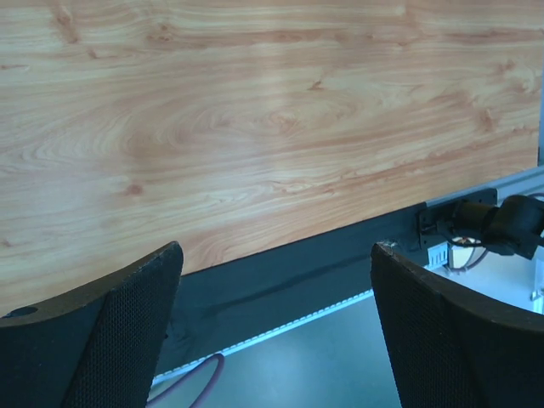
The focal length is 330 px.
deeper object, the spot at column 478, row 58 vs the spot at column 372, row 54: The spot at column 478, row 58
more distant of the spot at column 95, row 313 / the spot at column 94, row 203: The spot at column 94, row 203
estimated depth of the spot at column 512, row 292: 718 mm
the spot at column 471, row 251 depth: 620 mm
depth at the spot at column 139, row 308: 102 mm
